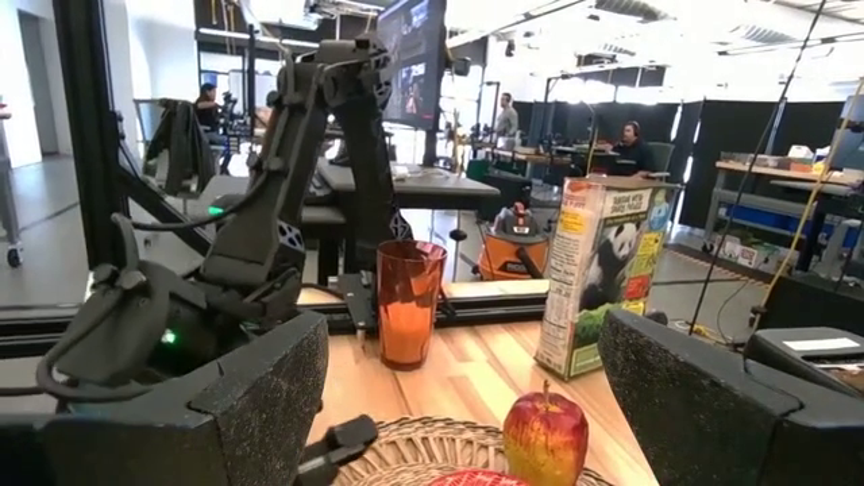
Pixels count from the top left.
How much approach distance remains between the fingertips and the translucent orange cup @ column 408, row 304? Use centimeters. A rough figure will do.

approximately 39 centimeters

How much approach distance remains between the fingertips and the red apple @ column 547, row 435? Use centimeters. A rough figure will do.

approximately 19 centimeters

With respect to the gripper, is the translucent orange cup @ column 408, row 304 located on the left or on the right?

left

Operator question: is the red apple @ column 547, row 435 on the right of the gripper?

yes

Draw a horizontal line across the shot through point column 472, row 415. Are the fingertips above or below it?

above

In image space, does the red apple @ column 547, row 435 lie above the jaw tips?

no

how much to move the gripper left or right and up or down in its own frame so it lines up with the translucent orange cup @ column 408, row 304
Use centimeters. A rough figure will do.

left by 4 centimeters; down by 21 centimeters

